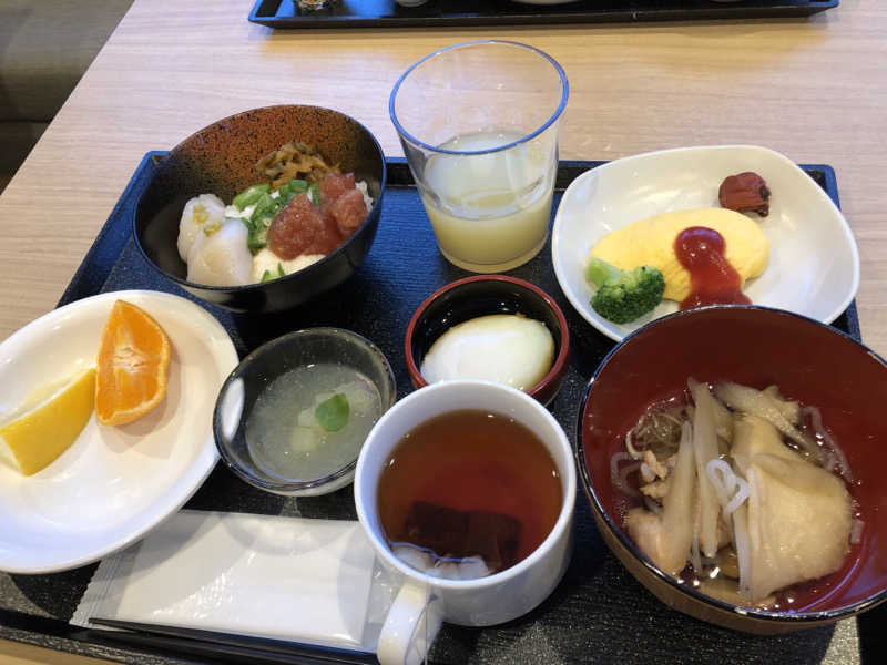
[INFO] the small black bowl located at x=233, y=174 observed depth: 19 in
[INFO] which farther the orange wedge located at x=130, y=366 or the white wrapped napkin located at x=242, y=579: the orange wedge
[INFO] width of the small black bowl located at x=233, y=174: 6 in
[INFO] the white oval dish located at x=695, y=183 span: 6 in
